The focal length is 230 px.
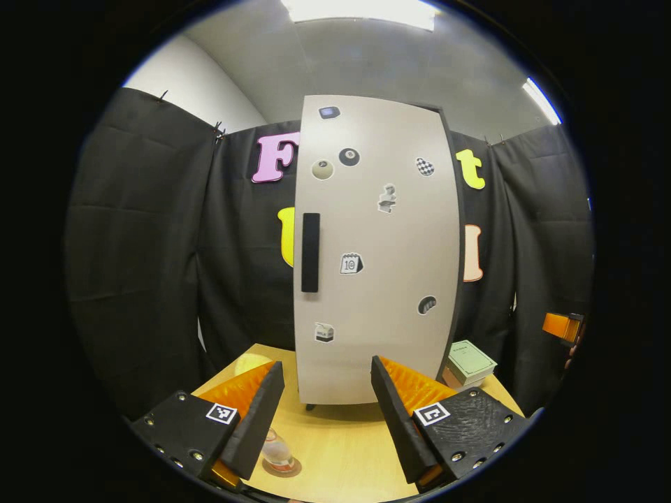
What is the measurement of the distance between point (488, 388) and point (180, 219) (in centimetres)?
172.8

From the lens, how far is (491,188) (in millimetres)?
954

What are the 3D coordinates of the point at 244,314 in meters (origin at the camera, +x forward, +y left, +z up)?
(1.054, 0.476, -0.372)

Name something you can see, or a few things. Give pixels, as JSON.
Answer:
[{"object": "clear glass bottle", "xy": [276, 453]}]

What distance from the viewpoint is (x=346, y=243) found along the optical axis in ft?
1.533

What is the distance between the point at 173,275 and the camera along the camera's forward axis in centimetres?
100.1

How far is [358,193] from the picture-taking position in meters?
0.467

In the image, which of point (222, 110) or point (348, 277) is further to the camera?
point (222, 110)

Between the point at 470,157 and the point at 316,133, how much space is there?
989 millimetres

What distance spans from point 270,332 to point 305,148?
970 mm

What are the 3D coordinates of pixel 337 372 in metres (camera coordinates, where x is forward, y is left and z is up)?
(0.460, -0.008, -0.329)

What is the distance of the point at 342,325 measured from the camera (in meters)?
0.465

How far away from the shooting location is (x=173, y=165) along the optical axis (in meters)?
0.940

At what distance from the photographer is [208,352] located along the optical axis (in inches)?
45.35

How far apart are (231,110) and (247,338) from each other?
248.4 centimetres

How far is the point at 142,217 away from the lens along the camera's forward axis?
0.796 metres

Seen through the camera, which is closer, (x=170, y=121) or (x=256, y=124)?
(x=170, y=121)
